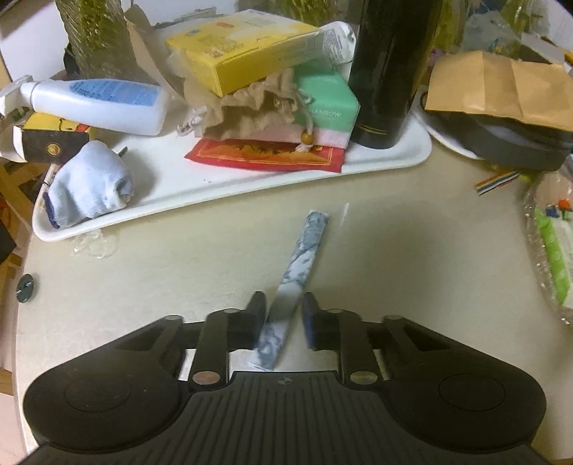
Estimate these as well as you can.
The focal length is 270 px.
The slim grey-and-white marbled bar at 308,243 sits 17.7 centimetres from the camera.
The distance from the camera to the white bottle at 96,104 is 18.5 centimetres.
The actual distance between the white bottle at 96,104 and the slim grey-and-white marbled bar at 308,243 is close to 23.9 centimetres.
Depth comparison of the white tray at 249,187 and the yellow box at 243,50: the farther is the white tray.
